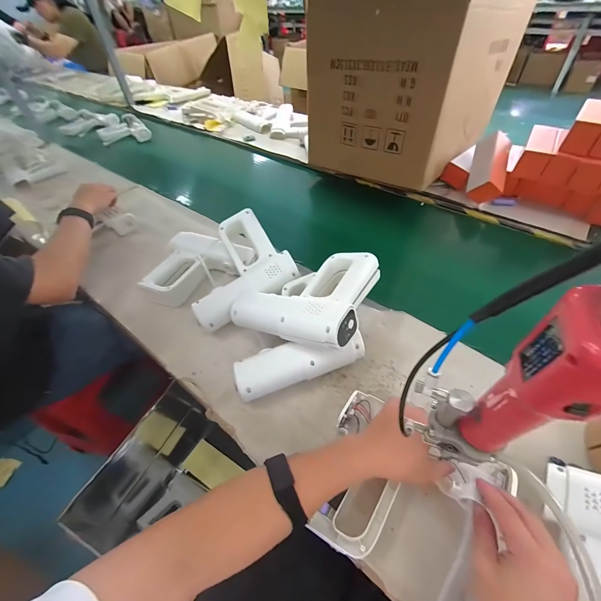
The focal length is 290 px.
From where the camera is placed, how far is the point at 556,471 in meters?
0.347

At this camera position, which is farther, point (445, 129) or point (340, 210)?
point (340, 210)

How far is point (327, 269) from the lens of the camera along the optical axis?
516mm

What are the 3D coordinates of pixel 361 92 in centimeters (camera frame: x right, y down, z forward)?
(14.9, -50.5, 70.6)

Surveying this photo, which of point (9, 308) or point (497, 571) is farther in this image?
point (9, 308)

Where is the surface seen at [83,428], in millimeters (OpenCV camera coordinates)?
(-746, 443, 1002)

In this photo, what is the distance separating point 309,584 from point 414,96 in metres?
0.943

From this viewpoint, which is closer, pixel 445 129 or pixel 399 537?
pixel 399 537

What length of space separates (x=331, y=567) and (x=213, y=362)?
37.8 centimetres

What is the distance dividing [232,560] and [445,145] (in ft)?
2.955

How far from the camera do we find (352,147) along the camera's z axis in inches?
31.74

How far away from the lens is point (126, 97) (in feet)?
5.610

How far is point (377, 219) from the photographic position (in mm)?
999

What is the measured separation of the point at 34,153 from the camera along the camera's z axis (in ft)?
4.148

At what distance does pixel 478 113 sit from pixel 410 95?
1.078 ft

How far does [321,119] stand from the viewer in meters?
0.804

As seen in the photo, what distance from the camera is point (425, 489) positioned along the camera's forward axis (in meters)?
0.385

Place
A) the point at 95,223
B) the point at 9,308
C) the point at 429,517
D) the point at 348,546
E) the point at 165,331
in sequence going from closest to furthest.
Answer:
the point at 348,546 → the point at 429,517 → the point at 165,331 → the point at 9,308 → the point at 95,223

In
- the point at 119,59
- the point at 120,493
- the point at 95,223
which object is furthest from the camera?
the point at 119,59

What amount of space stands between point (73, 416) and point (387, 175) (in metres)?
1.212

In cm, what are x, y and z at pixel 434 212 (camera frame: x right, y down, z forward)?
(40.5, -26.5, 87.7)

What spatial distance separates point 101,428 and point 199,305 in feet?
2.804

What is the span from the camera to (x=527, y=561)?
0.252 meters
